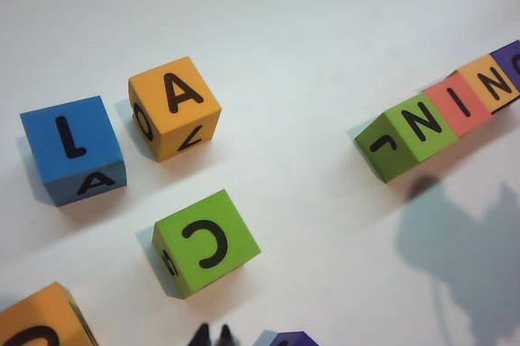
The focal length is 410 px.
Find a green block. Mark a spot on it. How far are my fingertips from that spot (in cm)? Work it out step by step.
Where the fingertips would meet: pixel (213, 340), depth: about 9.5 cm
Green block: pixel (203, 241), depth: about 25.9 cm
Ahead = object depth - fingertip depth = 25.9 - 9.5 = 16.4 cm
Right of the fingertips: about -2.3 cm
Down from the fingertips: about 0.3 cm
Distance = sqrt(ahead^2 + right^2 + down^2) = sqrt(16.4^2 + (-2.3)^2 + 0.3^2) = 16.6 cm
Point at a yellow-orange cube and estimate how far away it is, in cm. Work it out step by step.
Position in the image: (177, 109)
Opposite edges: (154, 68), (193, 146)
Apparent size = sqrt((193 - 154)^2 + (146 - 68)^2) = 87 px
Physical size: about 6.7 cm
Depth = focal length * physical size / apparent size = 410 * 6.7 / 87 = 31.6 cm
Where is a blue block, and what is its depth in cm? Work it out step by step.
Position in the image: (71, 136)
Opposite edges: (61, 105), (91, 196)
Apparent size = sqrt((91 - 61)^2 + (196 - 105)^2) = 96 px
Physical size: about 6.7 cm
Depth = focal length * physical size / apparent size = 410 * 6.7 / 96 = 28.6 cm
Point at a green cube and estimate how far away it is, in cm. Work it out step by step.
Position in the image: (411, 131)
Opposite edges: (388, 109), (420, 161)
Apparent size = sqrt((420 - 388)^2 + (161 - 109)^2) = 61 px
Physical size: about 4.9 cm
Depth = focal length * physical size / apparent size = 410 * 4.9 / 61 = 32.9 cm
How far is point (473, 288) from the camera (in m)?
0.35
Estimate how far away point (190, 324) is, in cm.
28.7
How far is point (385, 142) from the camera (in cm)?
34.8
